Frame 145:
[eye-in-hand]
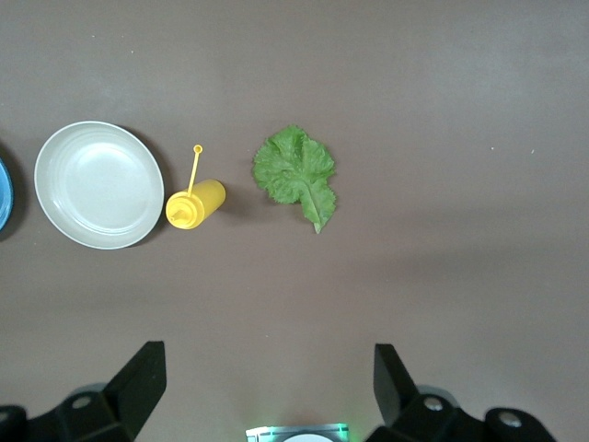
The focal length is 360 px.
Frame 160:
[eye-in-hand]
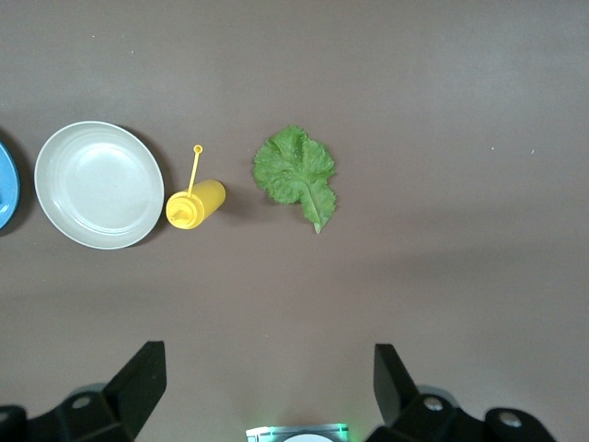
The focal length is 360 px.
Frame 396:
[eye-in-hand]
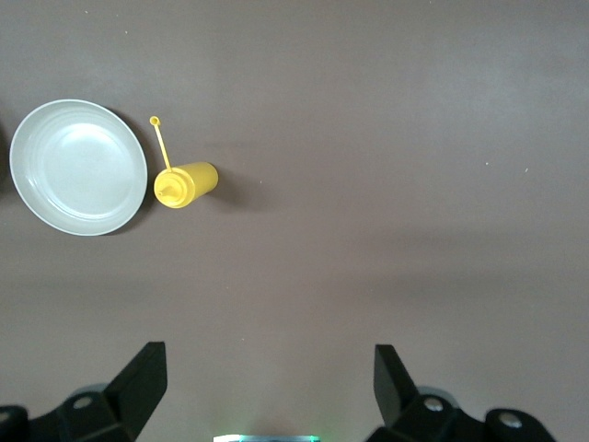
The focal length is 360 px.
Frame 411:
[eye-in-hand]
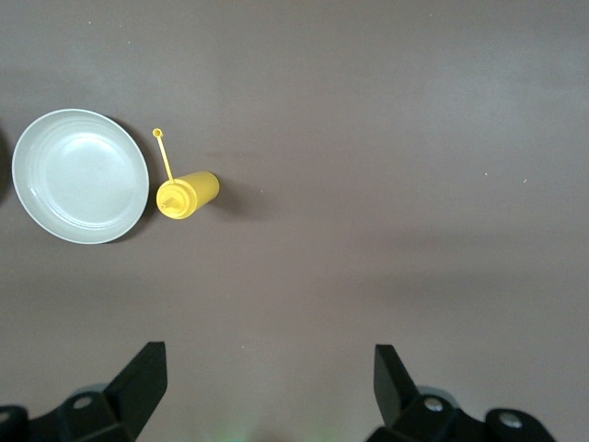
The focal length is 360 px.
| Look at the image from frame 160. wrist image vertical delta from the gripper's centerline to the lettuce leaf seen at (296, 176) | up by 0.09m |
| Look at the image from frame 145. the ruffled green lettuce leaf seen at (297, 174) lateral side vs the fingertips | right |
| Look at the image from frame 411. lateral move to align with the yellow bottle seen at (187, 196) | left by 0.11m |
